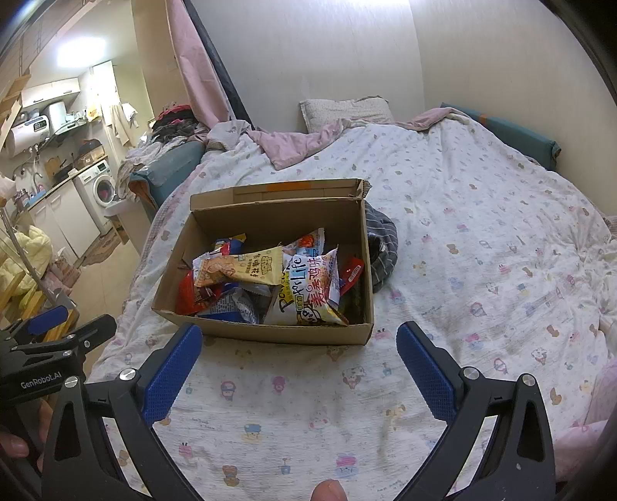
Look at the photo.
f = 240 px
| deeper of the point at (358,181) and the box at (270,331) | point at (358,181) |
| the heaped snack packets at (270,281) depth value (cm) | 27.0 |
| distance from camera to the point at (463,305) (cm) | 28.2 |
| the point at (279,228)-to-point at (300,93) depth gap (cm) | 100.4 |
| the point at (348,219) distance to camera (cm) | 35.1 |
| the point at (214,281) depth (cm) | 27.2 |
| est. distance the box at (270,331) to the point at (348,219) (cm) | 20.0 |
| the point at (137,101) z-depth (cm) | 224.8 |
